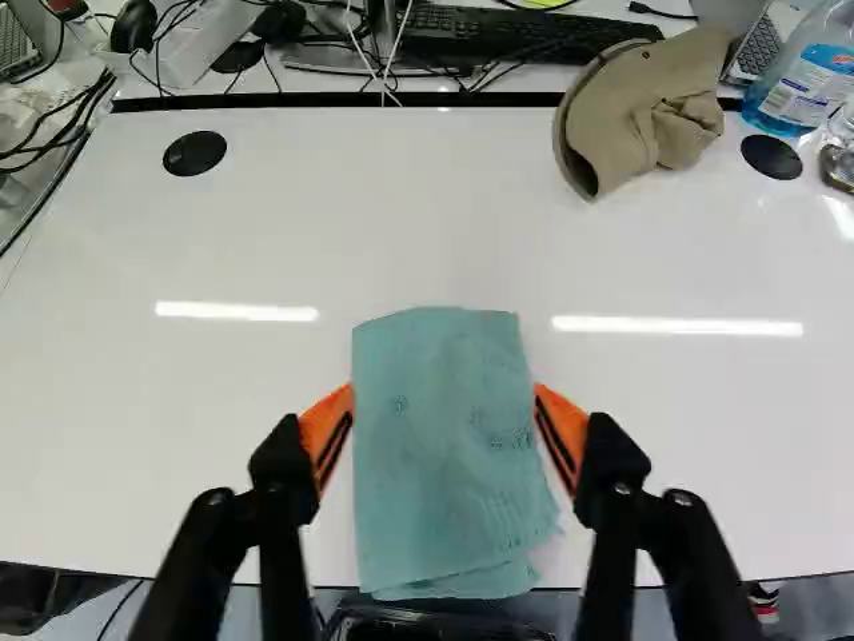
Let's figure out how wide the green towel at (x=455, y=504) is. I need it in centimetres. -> about 15.9 centimetres
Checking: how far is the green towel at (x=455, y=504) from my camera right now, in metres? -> about 0.253 metres
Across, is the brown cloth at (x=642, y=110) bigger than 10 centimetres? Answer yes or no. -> yes
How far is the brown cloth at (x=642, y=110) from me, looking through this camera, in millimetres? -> about 418 millimetres
